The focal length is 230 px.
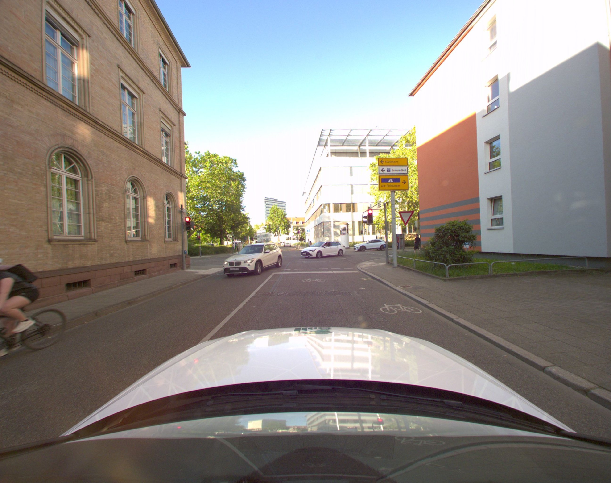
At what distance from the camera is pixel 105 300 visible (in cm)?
670

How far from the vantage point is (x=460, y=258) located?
8.45 m

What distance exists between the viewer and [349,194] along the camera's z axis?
4764 centimetres

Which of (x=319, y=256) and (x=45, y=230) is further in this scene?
(x=319, y=256)

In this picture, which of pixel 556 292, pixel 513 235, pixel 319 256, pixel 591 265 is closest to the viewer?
pixel 556 292

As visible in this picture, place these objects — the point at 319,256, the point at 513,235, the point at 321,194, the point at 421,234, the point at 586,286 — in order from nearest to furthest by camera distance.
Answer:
1. the point at 586,286
2. the point at 513,235
3. the point at 421,234
4. the point at 319,256
5. the point at 321,194

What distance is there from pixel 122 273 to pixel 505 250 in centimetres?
1651

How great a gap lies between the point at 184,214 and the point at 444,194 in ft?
54.6

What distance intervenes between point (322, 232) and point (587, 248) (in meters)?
42.4

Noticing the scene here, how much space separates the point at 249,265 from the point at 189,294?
3.54m

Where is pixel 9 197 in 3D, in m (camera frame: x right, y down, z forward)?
(-7.17, -0.99, 5.45)

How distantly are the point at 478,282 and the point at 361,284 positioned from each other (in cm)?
354

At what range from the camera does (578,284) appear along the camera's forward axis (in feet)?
19.4

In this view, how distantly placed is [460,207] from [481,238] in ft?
7.45

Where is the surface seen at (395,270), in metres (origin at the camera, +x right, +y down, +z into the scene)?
(3.89, 1.35, 10.35)

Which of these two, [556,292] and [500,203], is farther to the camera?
[500,203]

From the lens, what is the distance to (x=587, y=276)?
671 cm

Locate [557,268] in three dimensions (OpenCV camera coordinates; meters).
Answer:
(8.23, 0.91, 7.58)

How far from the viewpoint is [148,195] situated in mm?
11108

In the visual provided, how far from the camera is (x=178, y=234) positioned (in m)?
14.0

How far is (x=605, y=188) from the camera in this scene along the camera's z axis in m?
7.22

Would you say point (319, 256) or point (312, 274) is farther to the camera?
point (319, 256)

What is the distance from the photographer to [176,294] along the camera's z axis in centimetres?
762
